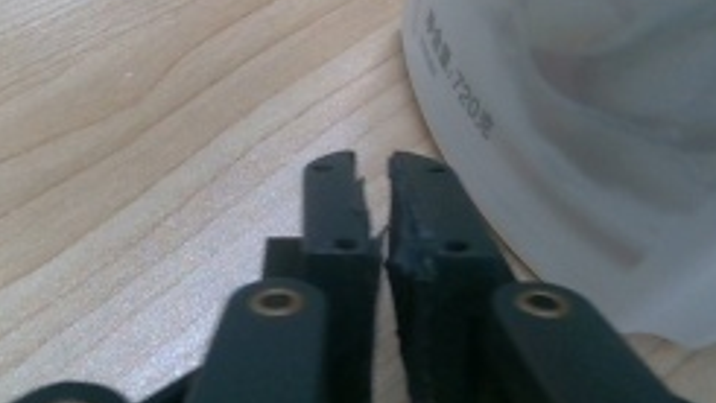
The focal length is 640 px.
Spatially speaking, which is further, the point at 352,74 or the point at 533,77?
the point at 352,74

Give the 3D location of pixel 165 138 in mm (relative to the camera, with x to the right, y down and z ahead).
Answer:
(-41, -13, 133)

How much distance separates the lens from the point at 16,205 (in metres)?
0.12

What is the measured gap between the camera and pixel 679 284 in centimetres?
10.9

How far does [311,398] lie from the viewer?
0.06 meters

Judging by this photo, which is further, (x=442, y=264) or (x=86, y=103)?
(x=86, y=103)

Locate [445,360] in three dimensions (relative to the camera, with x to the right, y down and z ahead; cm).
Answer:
(1.1, 2.1, 8.2)

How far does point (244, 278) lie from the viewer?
0.12 m

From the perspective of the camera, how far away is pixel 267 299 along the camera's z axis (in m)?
0.07

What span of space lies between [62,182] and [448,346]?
87 millimetres

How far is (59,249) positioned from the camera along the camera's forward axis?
4.68 inches

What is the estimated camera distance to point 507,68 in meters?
0.12

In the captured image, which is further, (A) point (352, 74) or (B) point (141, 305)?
(A) point (352, 74)

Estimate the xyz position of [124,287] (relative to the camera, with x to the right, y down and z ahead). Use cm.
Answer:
(-4.4, 1.6, 11.7)

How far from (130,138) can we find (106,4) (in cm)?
3.9

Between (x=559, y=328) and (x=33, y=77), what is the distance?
0.12 m

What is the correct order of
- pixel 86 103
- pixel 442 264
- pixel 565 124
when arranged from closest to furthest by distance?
pixel 442 264 → pixel 565 124 → pixel 86 103

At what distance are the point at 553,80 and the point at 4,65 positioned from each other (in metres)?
0.12

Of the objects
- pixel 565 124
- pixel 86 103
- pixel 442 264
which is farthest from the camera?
pixel 86 103

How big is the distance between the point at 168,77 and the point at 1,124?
3.6 cm

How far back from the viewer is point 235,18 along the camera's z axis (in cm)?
15.1

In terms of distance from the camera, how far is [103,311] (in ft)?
0.38

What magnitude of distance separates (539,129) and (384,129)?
3.9 cm
